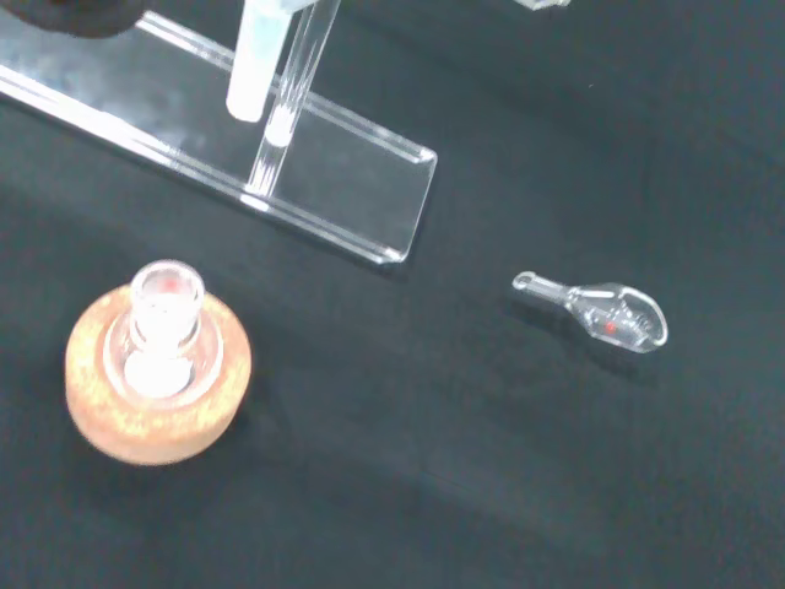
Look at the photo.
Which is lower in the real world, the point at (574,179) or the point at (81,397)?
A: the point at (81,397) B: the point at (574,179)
B: the point at (574,179)
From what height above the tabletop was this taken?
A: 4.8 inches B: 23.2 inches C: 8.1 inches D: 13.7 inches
D: 13.7 inches
